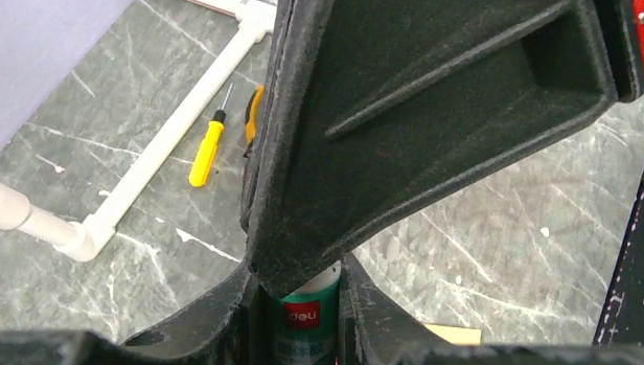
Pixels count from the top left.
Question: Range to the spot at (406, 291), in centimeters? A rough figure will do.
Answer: 45 cm

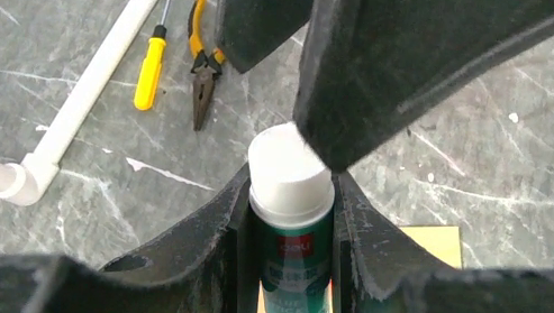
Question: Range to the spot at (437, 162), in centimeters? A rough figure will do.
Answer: 47 cm

